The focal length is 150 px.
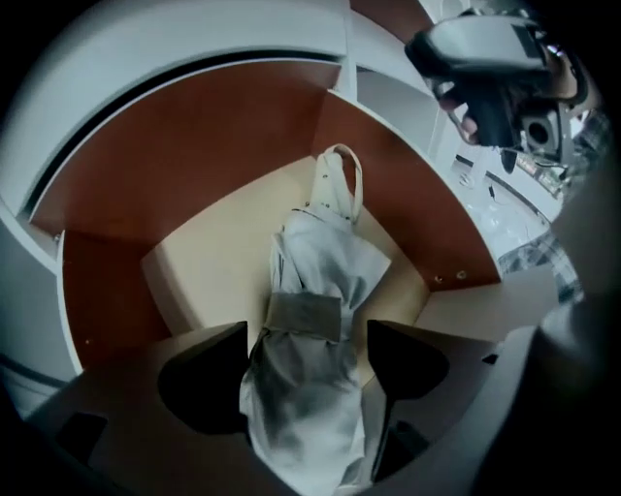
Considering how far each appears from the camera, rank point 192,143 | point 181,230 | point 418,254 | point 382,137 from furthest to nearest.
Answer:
1. point 418,254
2. point 181,230
3. point 382,137
4. point 192,143

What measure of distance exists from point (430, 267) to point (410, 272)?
28 mm

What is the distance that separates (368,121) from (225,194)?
0.194 metres

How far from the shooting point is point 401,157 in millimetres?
126

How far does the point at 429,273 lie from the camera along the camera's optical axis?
0.172 metres

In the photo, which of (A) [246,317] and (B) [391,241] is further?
(B) [391,241]

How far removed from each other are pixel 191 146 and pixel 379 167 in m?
0.200

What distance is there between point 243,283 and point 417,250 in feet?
0.721

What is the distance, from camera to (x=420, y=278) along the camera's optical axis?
184mm

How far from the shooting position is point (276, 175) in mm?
194

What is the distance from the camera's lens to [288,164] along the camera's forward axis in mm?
202

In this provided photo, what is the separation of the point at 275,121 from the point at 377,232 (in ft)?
0.634

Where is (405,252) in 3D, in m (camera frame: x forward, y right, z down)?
(0.188, 0.134, 0.006)

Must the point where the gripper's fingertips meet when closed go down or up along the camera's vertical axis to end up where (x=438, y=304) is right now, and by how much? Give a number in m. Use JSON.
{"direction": "down", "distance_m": 0.024}

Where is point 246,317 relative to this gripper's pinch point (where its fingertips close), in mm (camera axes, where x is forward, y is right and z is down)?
(29, -75, 19)

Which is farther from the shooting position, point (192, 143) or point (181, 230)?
point (181, 230)

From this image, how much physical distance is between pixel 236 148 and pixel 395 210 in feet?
0.671

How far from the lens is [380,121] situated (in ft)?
0.381

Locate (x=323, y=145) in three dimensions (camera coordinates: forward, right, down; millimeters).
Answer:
(185, 18, -147)

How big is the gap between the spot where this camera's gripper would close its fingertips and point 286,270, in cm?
5.2

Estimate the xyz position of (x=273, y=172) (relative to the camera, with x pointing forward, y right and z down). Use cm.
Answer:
(19.5, -5.4, -10.9)

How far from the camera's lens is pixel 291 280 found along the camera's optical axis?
0.137m

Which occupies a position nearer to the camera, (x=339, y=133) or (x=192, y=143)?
(x=192, y=143)

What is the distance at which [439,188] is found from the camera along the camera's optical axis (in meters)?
0.114

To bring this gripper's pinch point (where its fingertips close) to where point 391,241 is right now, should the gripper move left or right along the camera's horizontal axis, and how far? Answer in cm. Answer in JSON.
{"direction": "right", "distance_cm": 10.6}

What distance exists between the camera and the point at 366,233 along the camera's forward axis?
7.40 inches

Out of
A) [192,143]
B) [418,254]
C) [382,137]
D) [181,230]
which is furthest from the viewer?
[418,254]
